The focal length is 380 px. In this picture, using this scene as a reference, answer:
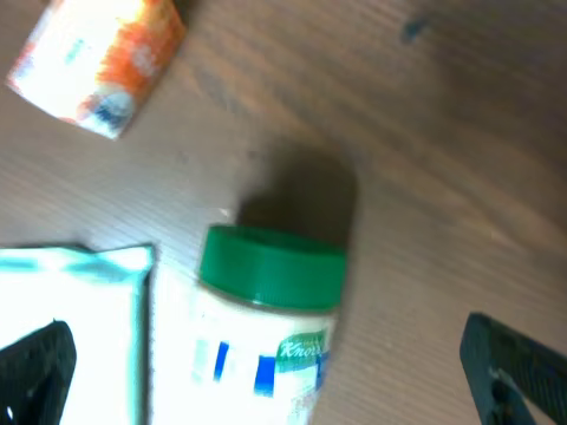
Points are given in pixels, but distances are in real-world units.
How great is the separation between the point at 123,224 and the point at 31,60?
0.093m

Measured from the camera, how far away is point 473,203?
0.723ft

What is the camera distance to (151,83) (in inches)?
8.07

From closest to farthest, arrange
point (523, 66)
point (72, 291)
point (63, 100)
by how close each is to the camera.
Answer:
point (63, 100) → point (72, 291) → point (523, 66)

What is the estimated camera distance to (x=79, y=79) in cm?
15.9

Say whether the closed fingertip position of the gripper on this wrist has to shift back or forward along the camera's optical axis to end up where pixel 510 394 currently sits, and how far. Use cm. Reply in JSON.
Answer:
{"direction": "back", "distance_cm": 1.7}

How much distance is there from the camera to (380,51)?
8.45 inches

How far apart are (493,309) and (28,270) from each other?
25.9 cm

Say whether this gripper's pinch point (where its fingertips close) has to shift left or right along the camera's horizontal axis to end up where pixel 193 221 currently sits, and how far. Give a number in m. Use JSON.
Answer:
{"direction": "left", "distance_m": 0.046}

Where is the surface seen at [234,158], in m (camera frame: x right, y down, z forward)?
(-0.028, -0.030, 0.214)

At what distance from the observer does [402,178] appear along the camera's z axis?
8.59 inches

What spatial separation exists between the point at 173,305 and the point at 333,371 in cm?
10.0

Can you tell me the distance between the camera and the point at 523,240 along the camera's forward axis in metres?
0.222

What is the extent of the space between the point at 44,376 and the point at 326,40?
0.202 m

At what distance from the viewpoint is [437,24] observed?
0.705 feet

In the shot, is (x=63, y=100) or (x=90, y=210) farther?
(x=90, y=210)

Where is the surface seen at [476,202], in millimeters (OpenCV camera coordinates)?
(108, -6, 220)

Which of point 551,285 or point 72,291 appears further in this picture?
point 551,285

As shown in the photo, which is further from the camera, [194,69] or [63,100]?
[194,69]

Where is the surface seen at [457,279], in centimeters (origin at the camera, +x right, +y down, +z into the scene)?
(9.8, 3.8, 22.2)

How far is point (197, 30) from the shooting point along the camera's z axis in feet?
0.690

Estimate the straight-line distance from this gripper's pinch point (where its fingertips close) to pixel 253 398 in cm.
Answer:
7.3

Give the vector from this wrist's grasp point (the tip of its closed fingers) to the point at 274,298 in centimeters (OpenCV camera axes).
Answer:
(0.2, -0.1, 5.7)

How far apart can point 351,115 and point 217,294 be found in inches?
4.91

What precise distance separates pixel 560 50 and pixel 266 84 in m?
0.163

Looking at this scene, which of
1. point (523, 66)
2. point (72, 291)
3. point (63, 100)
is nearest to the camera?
point (63, 100)

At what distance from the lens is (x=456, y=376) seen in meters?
0.225
